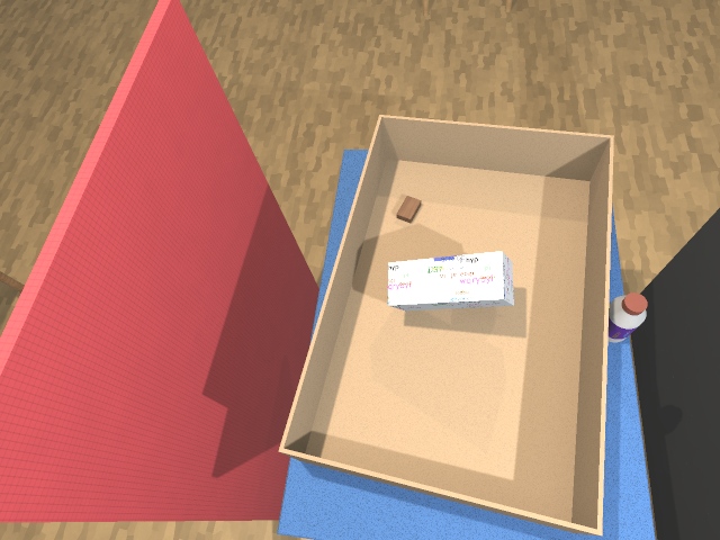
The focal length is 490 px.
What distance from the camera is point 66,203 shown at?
58.3 centimetres

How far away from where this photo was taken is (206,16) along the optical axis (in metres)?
2.549

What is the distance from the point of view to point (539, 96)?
6.587 ft

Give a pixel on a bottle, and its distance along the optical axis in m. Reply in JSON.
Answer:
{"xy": [626, 315], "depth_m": 0.699}

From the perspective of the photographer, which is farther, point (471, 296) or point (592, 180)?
point (592, 180)

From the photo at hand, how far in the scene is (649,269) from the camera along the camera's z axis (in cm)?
160.8

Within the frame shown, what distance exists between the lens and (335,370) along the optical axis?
0.804 meters

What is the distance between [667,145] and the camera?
1.818 meters

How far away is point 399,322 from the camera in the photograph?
82.8cm

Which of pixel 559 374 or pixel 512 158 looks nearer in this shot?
pixel 559 374

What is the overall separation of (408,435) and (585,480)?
9.69 inches

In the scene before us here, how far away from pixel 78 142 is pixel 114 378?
199.4cm

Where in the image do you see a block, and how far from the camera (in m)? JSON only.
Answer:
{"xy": [408, 209], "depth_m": 0.911}

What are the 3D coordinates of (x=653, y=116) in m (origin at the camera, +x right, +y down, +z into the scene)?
(1.140, -0.597, 1.887)

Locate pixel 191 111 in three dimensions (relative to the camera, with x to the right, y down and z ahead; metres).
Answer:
(-0.285, -0.268, 0.822)

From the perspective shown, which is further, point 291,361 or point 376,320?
point 291,361

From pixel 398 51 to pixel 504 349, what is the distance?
72.78 inches

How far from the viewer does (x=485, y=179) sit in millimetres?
938

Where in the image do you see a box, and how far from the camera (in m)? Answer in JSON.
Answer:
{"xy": [451, 282], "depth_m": 0.714}

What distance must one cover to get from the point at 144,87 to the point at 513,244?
0.644 m
